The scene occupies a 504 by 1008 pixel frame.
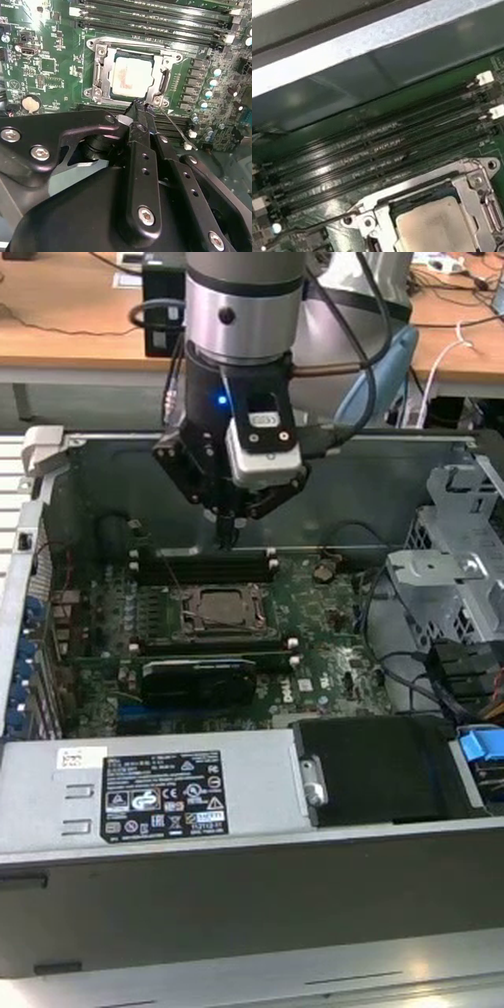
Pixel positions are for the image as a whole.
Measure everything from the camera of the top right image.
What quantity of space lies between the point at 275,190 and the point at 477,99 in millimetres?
133

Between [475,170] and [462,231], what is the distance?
0.120 ft

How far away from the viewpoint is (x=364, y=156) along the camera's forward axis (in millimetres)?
253

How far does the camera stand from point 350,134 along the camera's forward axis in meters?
0.255

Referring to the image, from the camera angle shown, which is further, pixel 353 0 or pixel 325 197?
pixel 325 197

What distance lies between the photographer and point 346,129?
0.255 metres

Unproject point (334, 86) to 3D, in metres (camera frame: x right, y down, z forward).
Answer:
(-0.019, -0.018, 0.192)

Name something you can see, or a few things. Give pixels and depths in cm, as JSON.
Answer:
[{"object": "cpu cover", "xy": [489, 220], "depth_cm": 23.8}]

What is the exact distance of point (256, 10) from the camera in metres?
0.291

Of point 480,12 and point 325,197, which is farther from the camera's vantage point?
point 325,197

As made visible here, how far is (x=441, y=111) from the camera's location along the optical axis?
248 mm

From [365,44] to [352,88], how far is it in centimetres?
10.0

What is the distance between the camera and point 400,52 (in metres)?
0.169

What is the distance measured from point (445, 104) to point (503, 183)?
60 millimetres

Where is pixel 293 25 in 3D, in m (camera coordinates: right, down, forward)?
(-0.021, -0.025, 0.106)

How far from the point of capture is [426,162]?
0.249m

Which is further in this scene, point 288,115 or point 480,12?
point 288,115

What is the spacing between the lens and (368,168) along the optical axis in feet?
0.830
